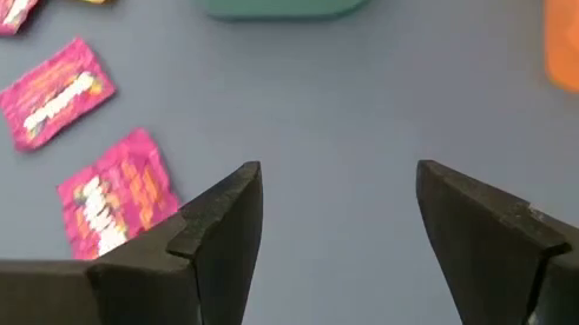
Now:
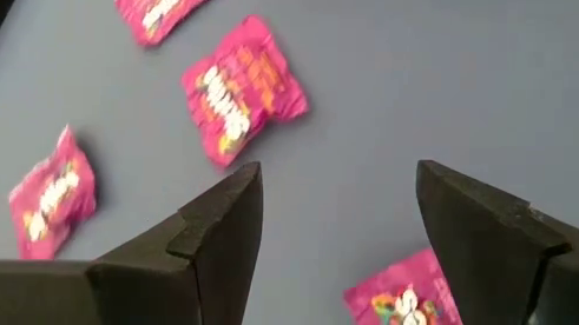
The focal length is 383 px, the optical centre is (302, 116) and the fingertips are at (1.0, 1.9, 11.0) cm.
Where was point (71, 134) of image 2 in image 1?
out of view
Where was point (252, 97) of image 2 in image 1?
[132, 213]
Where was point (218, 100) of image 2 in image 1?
[96, 215]
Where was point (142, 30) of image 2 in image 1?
[22, 130]
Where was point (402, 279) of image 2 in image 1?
out of view
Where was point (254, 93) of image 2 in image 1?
[133, 209]
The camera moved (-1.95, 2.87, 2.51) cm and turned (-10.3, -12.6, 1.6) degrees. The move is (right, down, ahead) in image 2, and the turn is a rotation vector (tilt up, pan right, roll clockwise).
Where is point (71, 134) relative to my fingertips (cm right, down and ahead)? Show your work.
In image 1: out of view, so can't triangulate
Estimated depth ≈ 28.2 cm
Right of the camera ≈ -17.2 cm
Down from the camera ≈ 1.3 cm
Offset = (right, down, depth) - fingertips = (-17.2, 1.3, 28.2) - (1.0, 1.9, 11.0) = (-18.2, -0.6, 17.2) cm
If I closed now, would that point be between the fingertips? no
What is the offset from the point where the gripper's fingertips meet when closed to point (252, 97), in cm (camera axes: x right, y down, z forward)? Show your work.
In image 1: (132, 213)
Lens distortion: small
Without the rotation = (132, 213) rotated by (10.3, 12.6, -1.6) degrees = (230, 141)
Parallax in y = 141 - 97 = 44 px
Pixels from centre = 141 - 116 = 25 px
Depth = (focal length · move down - pixels from centre · move ahead) / parallax = (383 · 2.87 - 25 · 2.51) / 44 = (1099.21 - 62.75) / 44 = 1036.46 / 44 = 23.6 cm
Right of the camera = (x - centre x) · depth / focal length = (252 - 302) · 23.6 / 383 = -3.1 cm
Down from the camera = (y - centre y) · depth / focal length = (97 - 116) · 23.6 / 383 = -1.2 cm
Offset = (right, down, depth) - fingertips = (-3.1, -1.2, 23.6) - (1.0, 1.9, 11.0) = (-4.1, -3.1, 12.6) cm
If I closed now, would that point be between the fingertips? no
